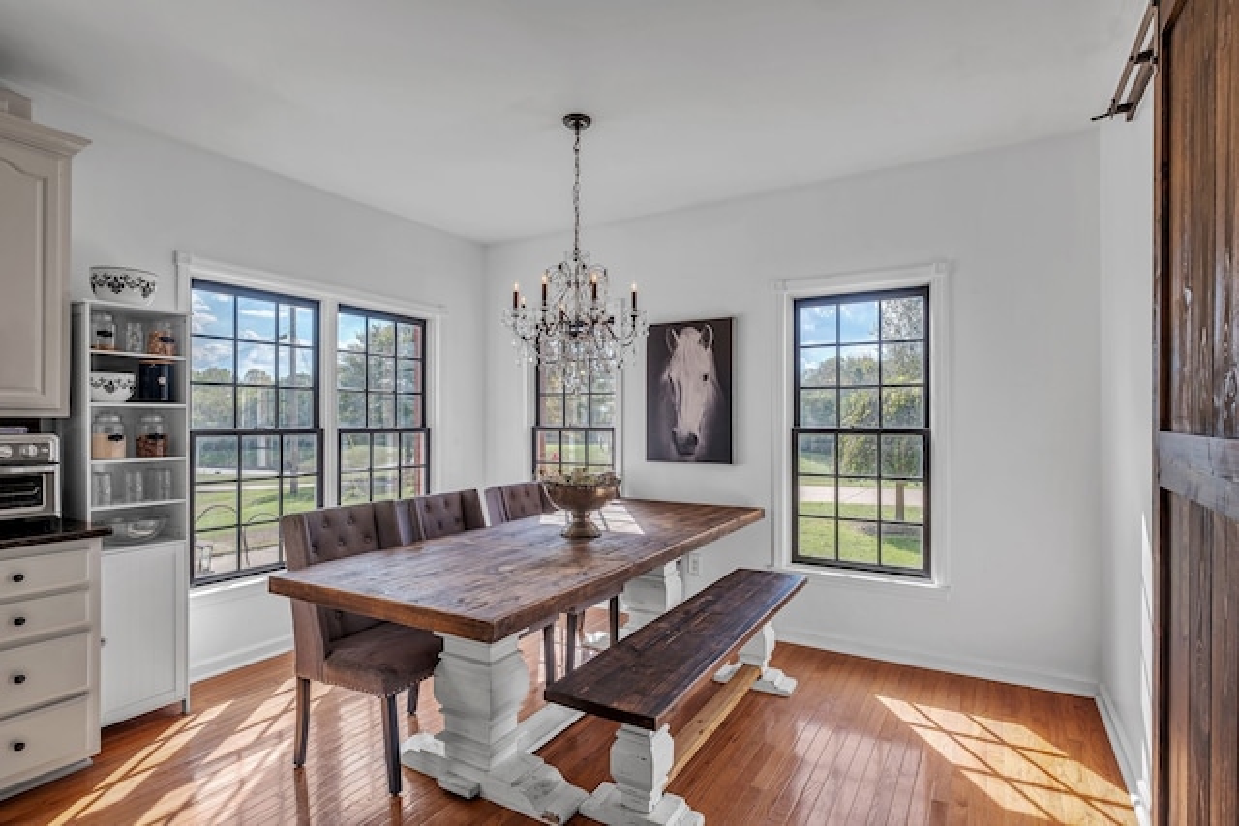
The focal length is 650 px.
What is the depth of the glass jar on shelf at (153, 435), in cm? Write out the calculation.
Edge pixels: (151, 412), (151, 458)
Actual size ≈ 21.7 cm
Size in the image = 458 - 412 = 46 px
Depth = focal length × actual size / size in the image = 650 × 21.7 / 46 = 306.6 cm
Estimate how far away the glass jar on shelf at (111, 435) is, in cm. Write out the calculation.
Edge pixels: (108, 411), (108, 459)
Actual size ≈ 22.0 cm
Size in the image = 459 - 411 = 48 px
Depth = focal length × actual size / size in the image = 650 × 22.0 / 48 = 297.9 cm
